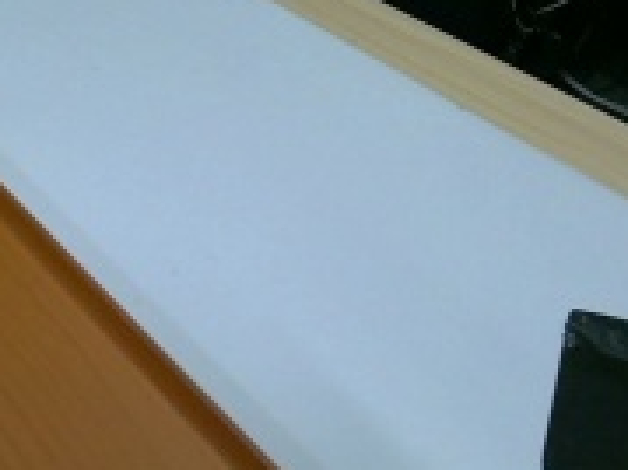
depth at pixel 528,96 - 49.5 centimetres
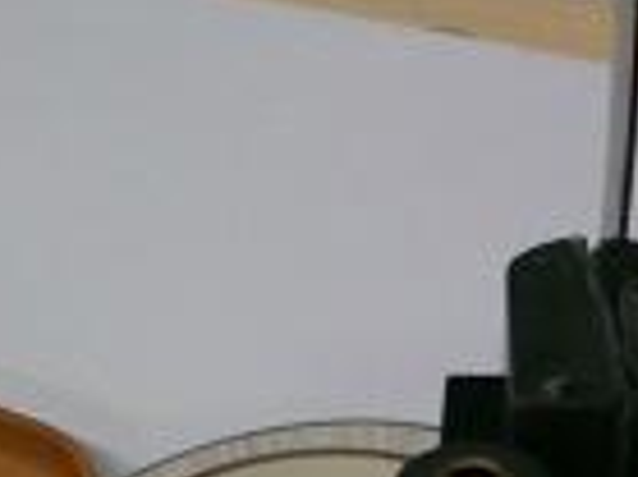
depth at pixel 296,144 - 38.2 centimetres
